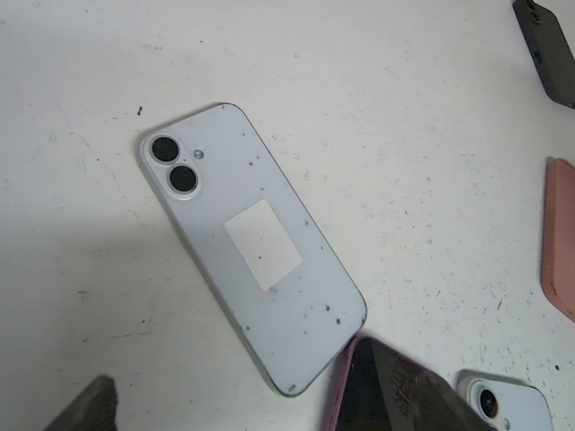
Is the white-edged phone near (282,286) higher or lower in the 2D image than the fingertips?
Higher.

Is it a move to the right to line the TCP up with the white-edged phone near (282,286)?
Yes.

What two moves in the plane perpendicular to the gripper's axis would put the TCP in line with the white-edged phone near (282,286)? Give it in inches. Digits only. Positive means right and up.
0.5, -1.8

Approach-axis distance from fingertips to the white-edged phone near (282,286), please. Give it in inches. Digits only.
3.5

